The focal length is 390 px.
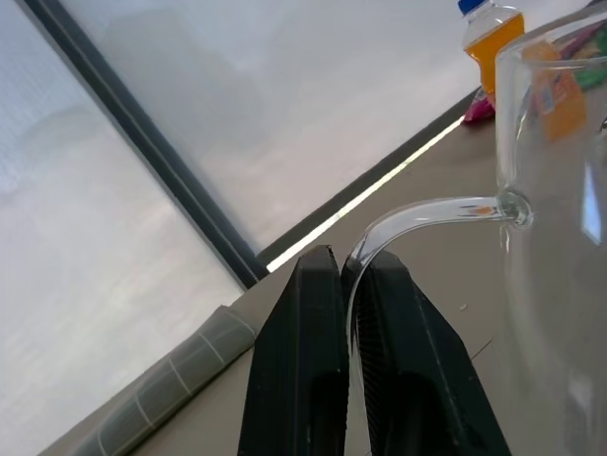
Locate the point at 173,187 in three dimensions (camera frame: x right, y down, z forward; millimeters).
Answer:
(-242, -77, 723)

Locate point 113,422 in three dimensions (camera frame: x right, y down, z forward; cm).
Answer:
(-16.8, 17.2, 33.9)

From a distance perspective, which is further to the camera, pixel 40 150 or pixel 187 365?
pixel 40 150

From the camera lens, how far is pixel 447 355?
0.063m

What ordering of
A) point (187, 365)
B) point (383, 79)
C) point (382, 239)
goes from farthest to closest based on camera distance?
point (383, 79)
point (187, 365)
point (382, 239)

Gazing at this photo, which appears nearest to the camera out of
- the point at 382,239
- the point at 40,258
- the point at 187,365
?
the point at 382,239

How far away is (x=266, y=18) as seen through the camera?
0.734 metres

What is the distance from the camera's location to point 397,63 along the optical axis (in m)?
0.799

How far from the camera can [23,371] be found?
64.6 cm

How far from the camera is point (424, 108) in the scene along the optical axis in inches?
32.16

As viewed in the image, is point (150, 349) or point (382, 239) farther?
point (150, 349)

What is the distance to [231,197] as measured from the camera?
0.742m

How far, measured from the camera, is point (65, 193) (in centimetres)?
67.5

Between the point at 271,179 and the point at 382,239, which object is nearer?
the point at 382,239

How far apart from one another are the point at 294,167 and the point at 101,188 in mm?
356

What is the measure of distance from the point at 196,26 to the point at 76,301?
1.780 feet

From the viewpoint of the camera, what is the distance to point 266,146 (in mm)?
751

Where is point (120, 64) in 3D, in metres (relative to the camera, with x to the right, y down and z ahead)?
(-0.331, -0.297, 0.698)

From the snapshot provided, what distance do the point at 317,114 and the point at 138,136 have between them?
0.339 m

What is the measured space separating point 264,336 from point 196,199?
26.88 inches

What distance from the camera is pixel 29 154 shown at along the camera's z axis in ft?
2.156

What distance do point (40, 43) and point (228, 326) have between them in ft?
2.062

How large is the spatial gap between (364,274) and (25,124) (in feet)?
2.553
